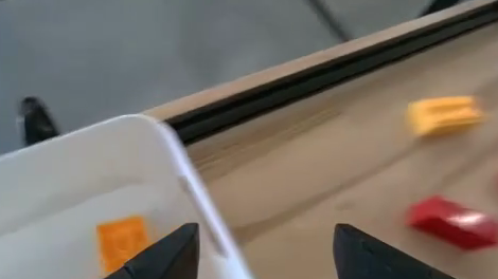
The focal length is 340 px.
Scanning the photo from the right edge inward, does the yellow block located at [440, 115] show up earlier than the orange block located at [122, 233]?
yes
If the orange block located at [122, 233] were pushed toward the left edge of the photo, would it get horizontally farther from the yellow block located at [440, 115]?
yes
